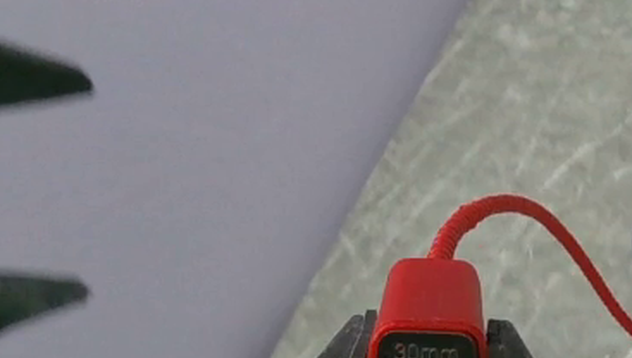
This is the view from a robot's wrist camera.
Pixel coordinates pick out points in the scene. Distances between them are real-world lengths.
Euclidean distance pixel (x=491, y=74) to pixel (x=267, y=7) ... 0.200m
pixel (x=491, y=74) distance from viewpoint ... 0.587m
pixel (x=596, y=50)/pixel (x=267, y=7) closer to camera ... pixel (x=596, y=50)
real distance pixel (x=510, y=86) to pixel (x=365, y=124) ... 0.184m
more remote of pixel (x=193, y=209) and pixel (x=510, y=86) ... pixel (x=193, y=209)
depth of pixel (x=365, y=124) ... 0.713m
